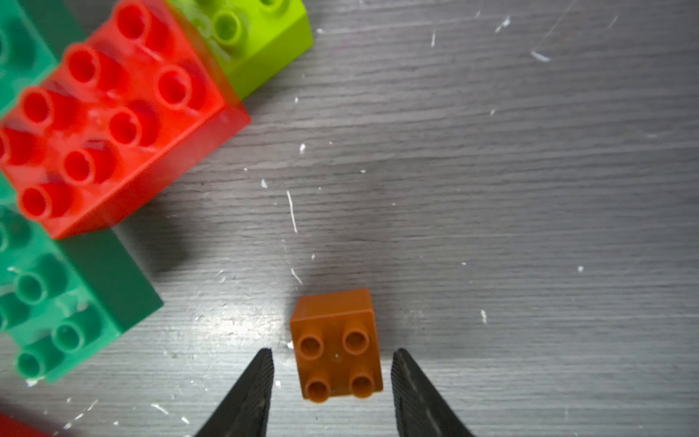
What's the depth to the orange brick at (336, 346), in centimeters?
The orange brick at (336, 346) sits about 8.6 centimeters away.
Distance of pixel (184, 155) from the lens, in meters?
0.076 meters from the camera.
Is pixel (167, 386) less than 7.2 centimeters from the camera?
No.
